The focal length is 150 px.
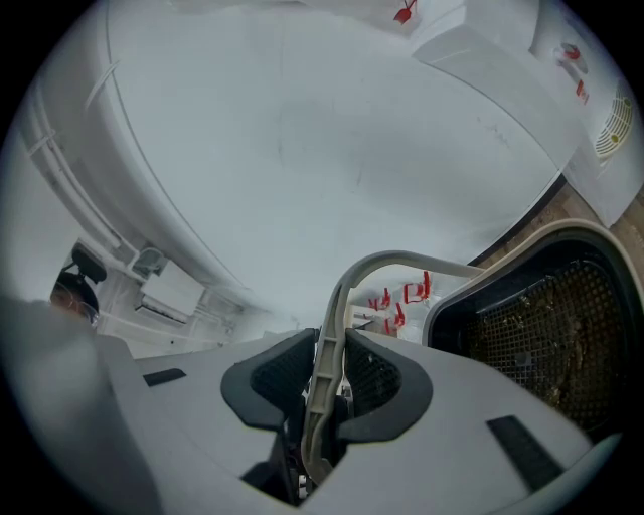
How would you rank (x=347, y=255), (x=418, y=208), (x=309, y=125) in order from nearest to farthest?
(x=309, y=125), (x=418, y=208), (x=347, y=255)

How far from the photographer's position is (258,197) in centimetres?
63.2

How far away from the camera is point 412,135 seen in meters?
0.33

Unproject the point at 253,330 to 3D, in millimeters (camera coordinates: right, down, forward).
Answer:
(-1552, 1612, 2839)

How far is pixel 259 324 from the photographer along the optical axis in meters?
2.90

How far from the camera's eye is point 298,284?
1.34 metres

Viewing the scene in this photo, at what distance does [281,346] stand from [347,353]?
0.05 meters

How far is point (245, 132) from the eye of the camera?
0.40 m

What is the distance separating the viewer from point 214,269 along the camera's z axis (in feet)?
4.85

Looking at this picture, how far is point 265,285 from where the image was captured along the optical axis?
1.54 meters

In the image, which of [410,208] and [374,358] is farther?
[410,208]

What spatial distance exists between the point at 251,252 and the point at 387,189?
0.96 metres

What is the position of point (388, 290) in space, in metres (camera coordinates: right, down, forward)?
(0.470, 0.272, 1.087)

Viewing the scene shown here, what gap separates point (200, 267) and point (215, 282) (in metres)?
0.43

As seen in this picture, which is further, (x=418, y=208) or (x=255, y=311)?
(x=255, y=311)

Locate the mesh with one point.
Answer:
(543, 332)

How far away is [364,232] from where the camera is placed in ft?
2.29

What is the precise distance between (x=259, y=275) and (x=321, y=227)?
927mm
